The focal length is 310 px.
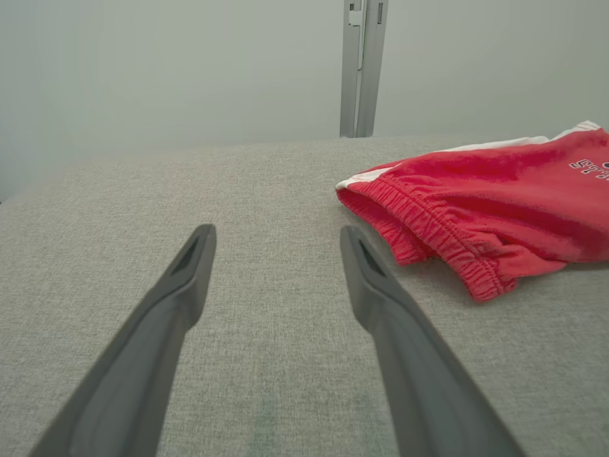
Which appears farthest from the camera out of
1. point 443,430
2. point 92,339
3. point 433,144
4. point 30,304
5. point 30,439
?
point 433,144

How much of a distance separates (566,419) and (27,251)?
39.6 centimetres

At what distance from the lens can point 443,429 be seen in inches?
2.25

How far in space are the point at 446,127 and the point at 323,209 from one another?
59.7 centimetres

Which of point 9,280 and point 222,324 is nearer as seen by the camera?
point 222,324

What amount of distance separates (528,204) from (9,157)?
42.32 inches

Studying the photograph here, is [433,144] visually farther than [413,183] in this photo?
Yes

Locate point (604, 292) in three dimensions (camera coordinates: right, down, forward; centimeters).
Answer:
(18.5, 4.0, 20.7)

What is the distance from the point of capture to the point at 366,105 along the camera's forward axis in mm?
698

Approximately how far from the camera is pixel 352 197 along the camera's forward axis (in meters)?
0.249

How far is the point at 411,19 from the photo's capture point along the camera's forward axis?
0.597m

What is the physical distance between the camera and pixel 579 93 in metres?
0.704

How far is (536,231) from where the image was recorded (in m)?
0.210

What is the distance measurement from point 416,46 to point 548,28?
25.2 cm

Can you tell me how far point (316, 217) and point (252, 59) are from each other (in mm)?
505

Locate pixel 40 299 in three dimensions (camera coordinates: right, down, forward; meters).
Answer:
(-0.198, 0.055, 0.207)

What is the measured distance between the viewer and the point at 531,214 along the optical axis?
209 mm

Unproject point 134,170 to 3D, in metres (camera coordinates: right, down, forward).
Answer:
(-0.216, -0.074, 0.367)

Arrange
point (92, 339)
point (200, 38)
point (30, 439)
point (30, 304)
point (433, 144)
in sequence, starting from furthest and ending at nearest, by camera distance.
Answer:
point (200, 38), point (433, 144), point (30, 304), point (92, 339), point (30, 439)

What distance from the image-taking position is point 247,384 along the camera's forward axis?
0.167 meters

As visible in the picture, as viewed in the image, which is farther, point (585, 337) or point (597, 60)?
point (597, 60)

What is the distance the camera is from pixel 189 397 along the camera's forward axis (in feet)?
0.529

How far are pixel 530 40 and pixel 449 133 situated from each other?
8.68 inches
